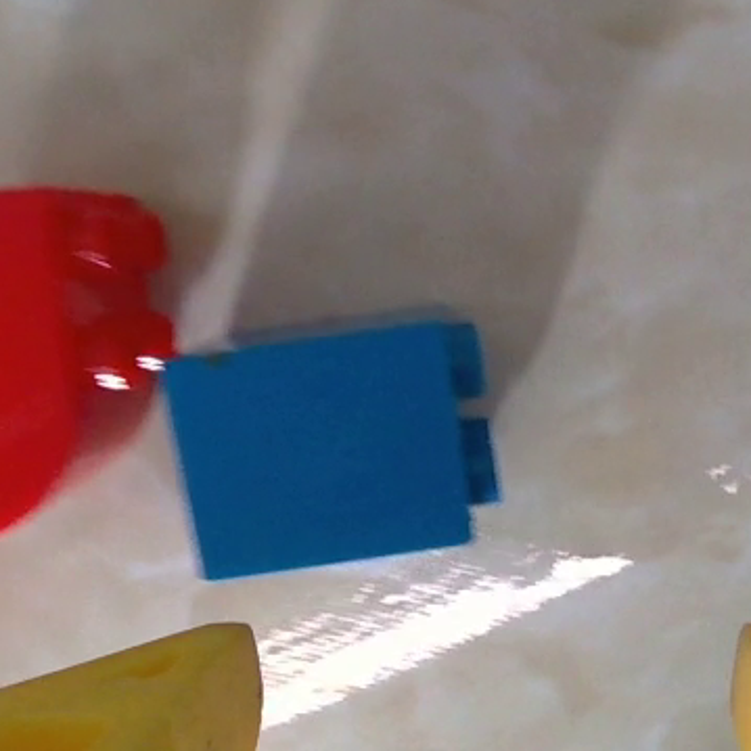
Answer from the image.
For a vector drawn from the red brick @ 24,346 to the blue brick @ 327,446 in image coordinates, does its horizontal component point left or right? Answer: right
Someone faces the lens and wants the blue brick @ 327,446. Starting from the red brick @ 24,346, which way should they reach, their right or left? Answer: left
